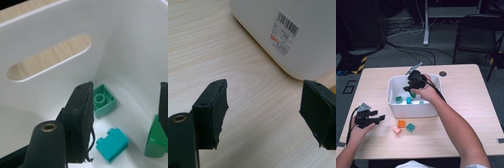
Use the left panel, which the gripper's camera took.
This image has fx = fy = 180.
Measure the straight-line distance from the point at x=119, y=115 to the dark green block seen at x=155, y=145. Measure in centimetres.
~7.1 centimetres
Find the distance between the studded green block seen at x=103, y=100 and the camera. Measure in centimetres.
~22.5 centimetres
please estimate depth for the dark green block seen at x=155, y=145
Measure in centimetres.
~17.1 centimetres
Let me know whether the teal block seen at x=112, y=143 is farther from the camera than 40 centimetres.
no
